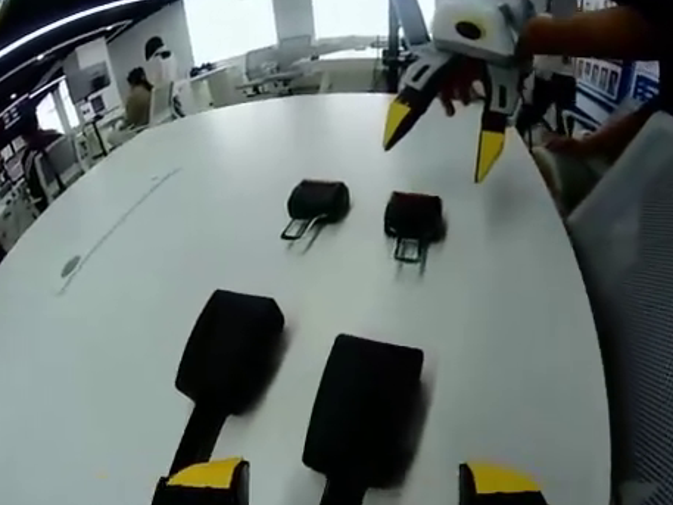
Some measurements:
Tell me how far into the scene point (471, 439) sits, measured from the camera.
5.4 inches.
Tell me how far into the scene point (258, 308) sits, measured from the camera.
7.3 inches.
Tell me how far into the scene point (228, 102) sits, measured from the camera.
158.5 inches.
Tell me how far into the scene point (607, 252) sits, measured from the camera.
8.3 inches.
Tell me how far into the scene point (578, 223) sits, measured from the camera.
10.5 inches.
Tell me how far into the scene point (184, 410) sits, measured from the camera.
6.5 inches.
